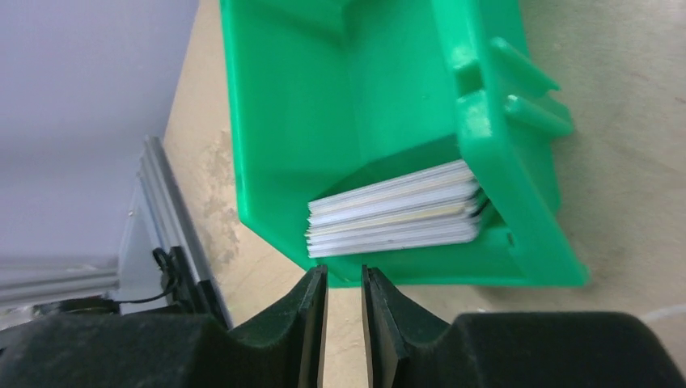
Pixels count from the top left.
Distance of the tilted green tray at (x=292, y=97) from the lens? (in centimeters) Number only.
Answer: 18.4
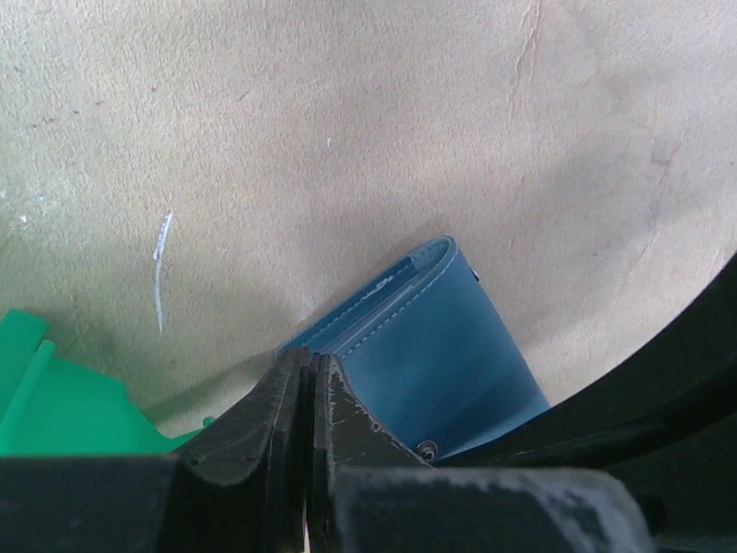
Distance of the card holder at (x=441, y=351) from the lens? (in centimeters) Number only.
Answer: 16.7
